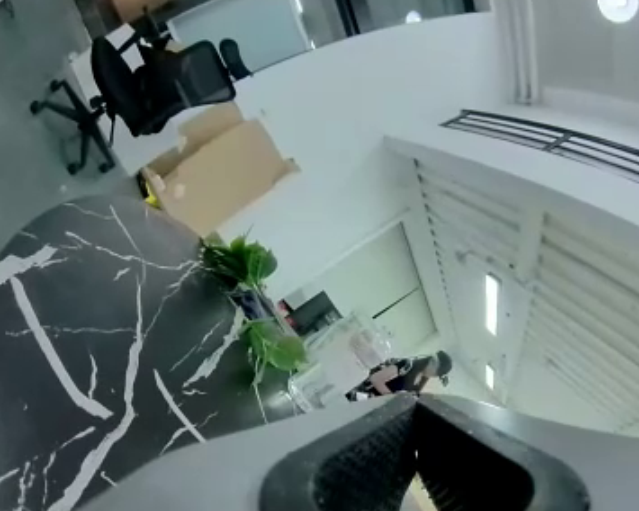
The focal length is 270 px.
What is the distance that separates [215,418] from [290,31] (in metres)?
3.405

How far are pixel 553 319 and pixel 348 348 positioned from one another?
9.956ft

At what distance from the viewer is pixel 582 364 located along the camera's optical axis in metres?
1.944

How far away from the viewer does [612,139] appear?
1.611 metres

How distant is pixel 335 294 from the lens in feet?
14.038

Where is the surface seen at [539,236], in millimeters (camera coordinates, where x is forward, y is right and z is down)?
(1785, 1819, -180)

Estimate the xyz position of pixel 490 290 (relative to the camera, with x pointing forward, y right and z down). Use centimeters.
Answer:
(258.0, 186.4, 39.8)

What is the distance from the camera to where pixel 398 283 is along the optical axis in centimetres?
460.9

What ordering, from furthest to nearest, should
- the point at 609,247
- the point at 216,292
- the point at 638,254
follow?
the point at 609,247 > the point at 638,254 > the point at 216,292

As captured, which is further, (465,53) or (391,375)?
(465,53)

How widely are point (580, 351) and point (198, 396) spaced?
343.1cm

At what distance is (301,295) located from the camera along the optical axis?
160.11 inches

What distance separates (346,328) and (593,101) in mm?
4324

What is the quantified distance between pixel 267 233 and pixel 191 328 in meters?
3.066

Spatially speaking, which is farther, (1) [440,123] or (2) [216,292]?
(1) [440,123]

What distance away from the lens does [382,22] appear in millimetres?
2629

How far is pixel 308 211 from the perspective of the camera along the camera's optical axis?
132.29 inches

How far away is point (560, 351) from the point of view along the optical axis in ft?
7.318

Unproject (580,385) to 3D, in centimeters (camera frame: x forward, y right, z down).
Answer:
(208.1, 304.4, 166.8)

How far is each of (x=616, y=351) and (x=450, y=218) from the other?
8.192 feet

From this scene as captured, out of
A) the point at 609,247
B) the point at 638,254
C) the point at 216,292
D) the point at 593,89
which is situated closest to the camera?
the point at 216,292

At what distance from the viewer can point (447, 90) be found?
9.888ft

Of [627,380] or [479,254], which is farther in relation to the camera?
[479,254]
